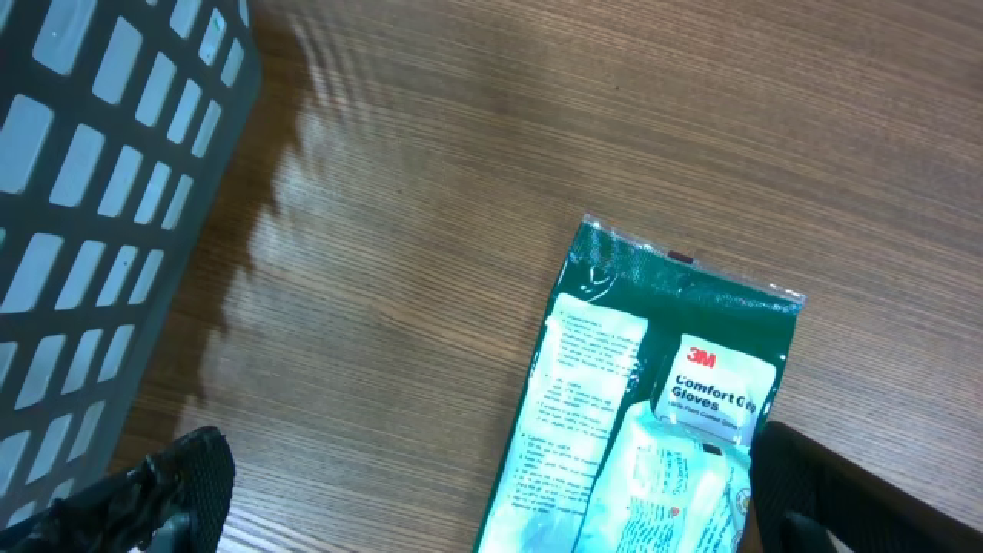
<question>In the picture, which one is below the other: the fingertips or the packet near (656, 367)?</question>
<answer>the fingertips</answer>
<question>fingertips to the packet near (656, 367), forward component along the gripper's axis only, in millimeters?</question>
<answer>150</answer>
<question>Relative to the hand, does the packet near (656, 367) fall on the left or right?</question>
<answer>right</answer>
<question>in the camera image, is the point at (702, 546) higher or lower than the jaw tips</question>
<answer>lower</answer>
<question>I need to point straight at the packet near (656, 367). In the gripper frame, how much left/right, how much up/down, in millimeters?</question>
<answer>right 89, down 90</answer>
